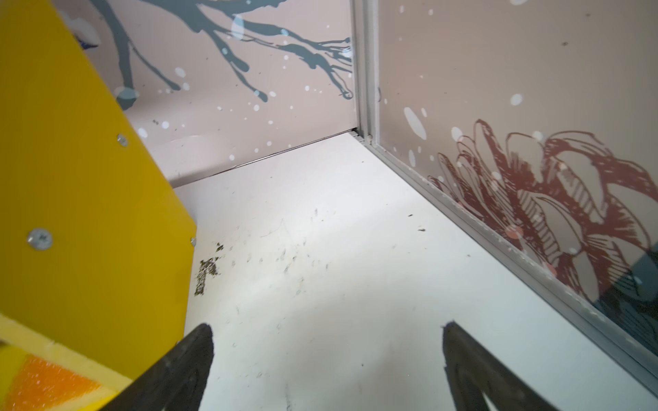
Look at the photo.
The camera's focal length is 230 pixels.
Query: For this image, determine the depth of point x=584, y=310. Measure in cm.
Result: Approx. 22.8 centimeters
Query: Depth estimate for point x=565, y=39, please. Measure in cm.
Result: Approx. 17.6 centimeters
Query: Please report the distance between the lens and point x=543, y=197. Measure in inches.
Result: Approx. 9.2 inches
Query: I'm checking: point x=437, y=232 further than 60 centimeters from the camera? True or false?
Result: False
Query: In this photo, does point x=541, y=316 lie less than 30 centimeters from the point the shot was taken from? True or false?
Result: True
